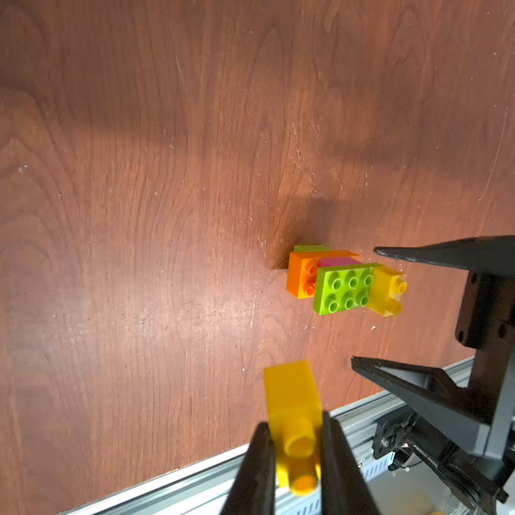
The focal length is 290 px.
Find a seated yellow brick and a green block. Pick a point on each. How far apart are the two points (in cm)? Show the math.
Seated yellow brick: at (389, 285), depth ≈ 22.4 cm
Green block: at (343, 283), depth ≈ 22.5 cm
Gap across the image ≈ 3.5 cm
Depth gap = 22.5 − 22.4 = 0.1 cm
Distance = √(gap across the image² + depth gap²) = √(3.5² + 0.1²) = 3.5 cm
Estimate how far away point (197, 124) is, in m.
0.197
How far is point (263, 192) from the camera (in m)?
0.236
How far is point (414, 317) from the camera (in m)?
0.413
